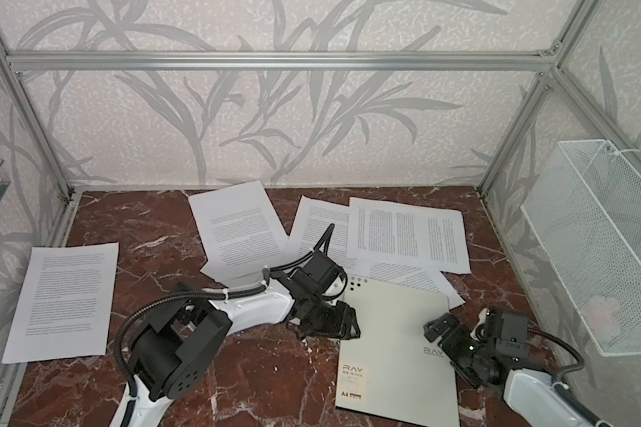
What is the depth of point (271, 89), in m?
1.050
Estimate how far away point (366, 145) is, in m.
1.182
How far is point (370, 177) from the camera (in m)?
1.262
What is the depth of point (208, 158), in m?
1.204
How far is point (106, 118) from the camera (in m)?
1.098
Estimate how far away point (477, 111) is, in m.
1.097
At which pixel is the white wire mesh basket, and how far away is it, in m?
(628, 283), 0.792 m
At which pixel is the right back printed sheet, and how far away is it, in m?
(434, 238), 1.138 m
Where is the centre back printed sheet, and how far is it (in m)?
(243, 235), 1.136 m
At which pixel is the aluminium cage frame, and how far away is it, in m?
(15, 371), 0.929 m
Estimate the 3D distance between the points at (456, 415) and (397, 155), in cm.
66.6
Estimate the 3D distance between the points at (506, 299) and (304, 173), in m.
0.593
